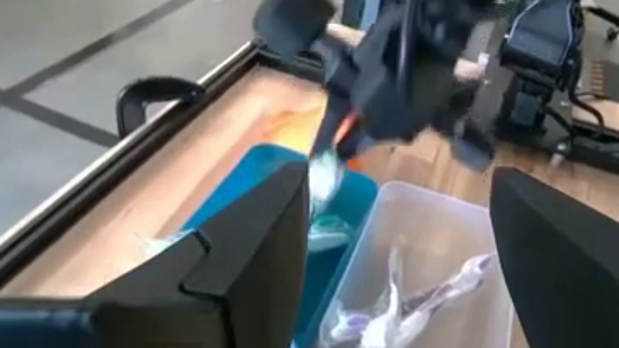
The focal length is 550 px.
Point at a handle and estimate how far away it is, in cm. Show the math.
Position in the image: (150, 90)
Opposite edges: (116, 115), (186, 80)
Size in pixels = √((186 - 116)² + (115 - 80)²) = 78 px
Real size ≈ 8.9 cm
Distance = focal length × real size / size in pixels = 550 × 8.9 / 78 = 62.8 cm
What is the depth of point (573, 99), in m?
0.70
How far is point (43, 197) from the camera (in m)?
1.65
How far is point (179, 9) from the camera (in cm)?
285.9
